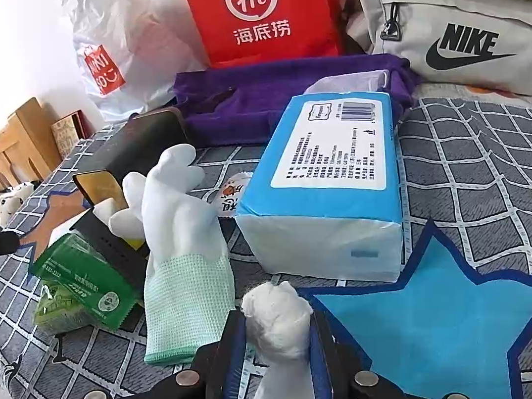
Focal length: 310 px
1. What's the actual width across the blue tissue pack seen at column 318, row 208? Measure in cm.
8.6 cm.
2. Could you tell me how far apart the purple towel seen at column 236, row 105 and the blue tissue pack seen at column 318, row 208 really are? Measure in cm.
30.7 cm.
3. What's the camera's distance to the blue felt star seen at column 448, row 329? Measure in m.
0.143 m.
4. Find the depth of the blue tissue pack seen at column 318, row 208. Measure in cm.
15.2 cm.
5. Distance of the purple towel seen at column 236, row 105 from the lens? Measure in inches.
15.4 in.
